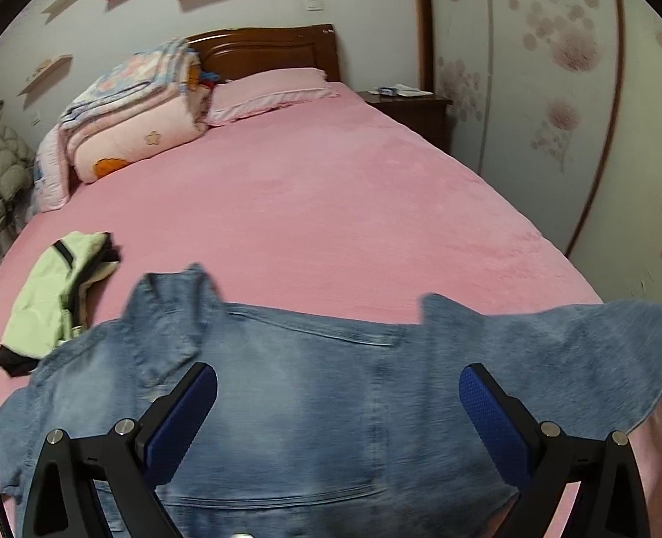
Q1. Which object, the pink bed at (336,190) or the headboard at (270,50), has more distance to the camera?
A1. The headboard is more distant.

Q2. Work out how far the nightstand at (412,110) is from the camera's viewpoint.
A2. 131.5 cm or so.

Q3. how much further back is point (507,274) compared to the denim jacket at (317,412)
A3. by 8.8 cm

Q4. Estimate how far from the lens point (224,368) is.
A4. Roughly 27.3 cm from the viewpoint.

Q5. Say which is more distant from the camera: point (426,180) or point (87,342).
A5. My answer is point (426,180).

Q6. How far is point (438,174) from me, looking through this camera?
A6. I'd say 53.3 cm.

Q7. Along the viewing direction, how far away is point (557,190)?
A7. Depth: 86.6 cm.

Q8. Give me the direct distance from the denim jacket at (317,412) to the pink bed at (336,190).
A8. The distance is about 39.3 cm.

